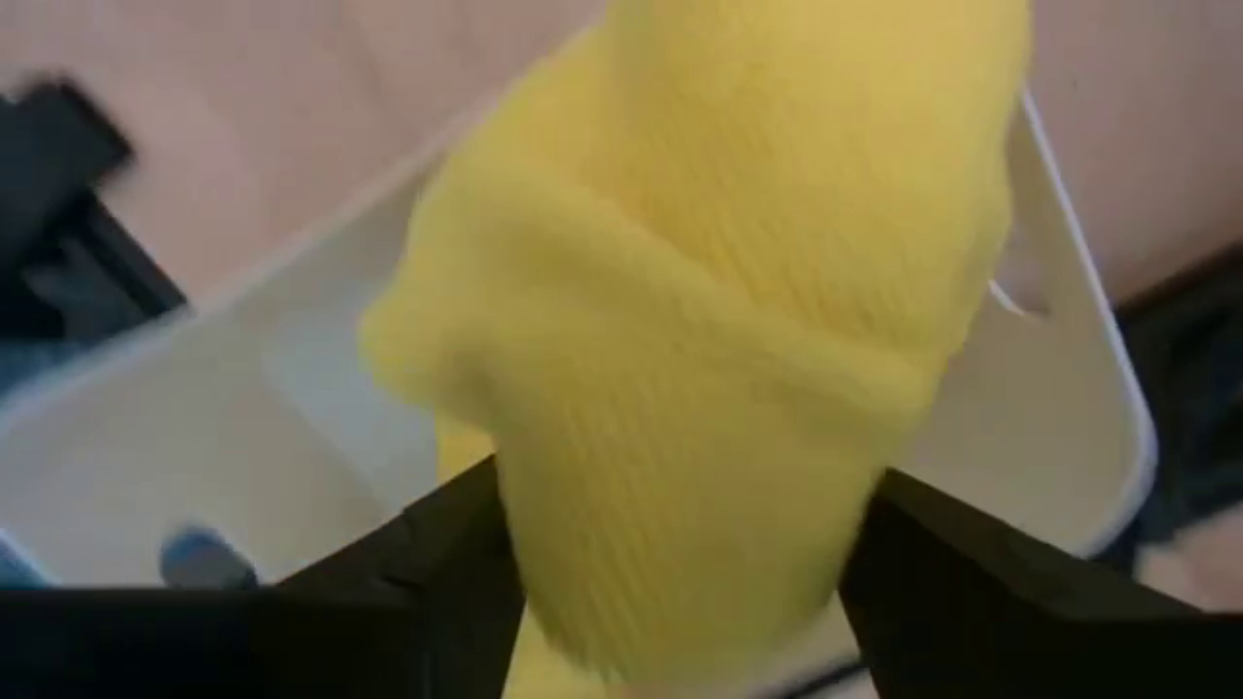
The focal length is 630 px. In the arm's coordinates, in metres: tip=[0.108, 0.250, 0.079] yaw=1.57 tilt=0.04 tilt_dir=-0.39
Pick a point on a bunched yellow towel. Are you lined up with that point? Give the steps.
Bunched yellow towel: pixel (680, 350)
Going straight down, the gripper lands at: (685, 459)
Gap right in the picture: about -0.004 m
Gap up in the picture: about 0.032 m
Picture right, in the arm's axes = (cos(yaw), sin(yaw)) = (cos(1.57), sin(1.57)) = (0.001, 1.000)
Picture up, in the arm's axes = (-sin(yaw), cos(yaw)) = (-1.000, 0.001)
Move = gap right * picture right + gap up * picture up = -0.004 * (0.001, 1.000) + 0.032 * (-1.000, 0.001) = (-0.032, -0.004) m
Goal = tip + move = (0.108, 0.250) + (-0.032, -0.004) = (0.076, 0.246) m
Distance to move = sqrt((-0.032)^2 + (-0.004)^2) = 0.032 m
Lined up (within 0.02 m)? 0.032 >= 0.02, so no
